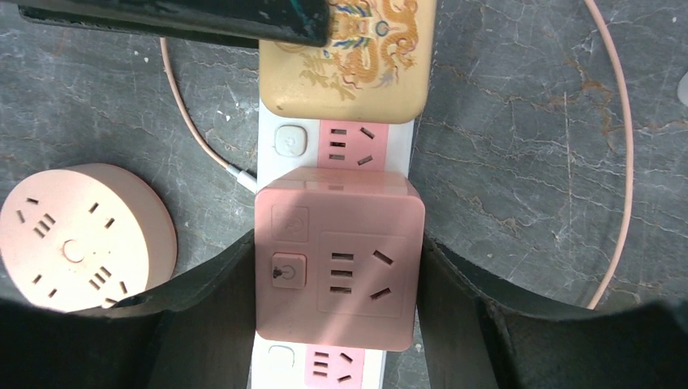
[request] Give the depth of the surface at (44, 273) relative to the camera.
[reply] The camera is 8.5 in from the surface at (44, 273).
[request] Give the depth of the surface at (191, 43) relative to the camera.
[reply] The camera is 8.0 in from the surface at (191, 43).
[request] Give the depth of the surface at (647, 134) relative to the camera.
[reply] The camera is 7.2 in from the surface at (647, 134).
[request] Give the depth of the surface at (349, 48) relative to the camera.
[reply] The camera is 4.3 in from the surface at (349, 48).
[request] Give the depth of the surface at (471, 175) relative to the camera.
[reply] The camera is 7.8 in from the surface at (471, 175).
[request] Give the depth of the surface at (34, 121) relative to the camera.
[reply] The camera is 8.9 in from the surface at (34, 121).
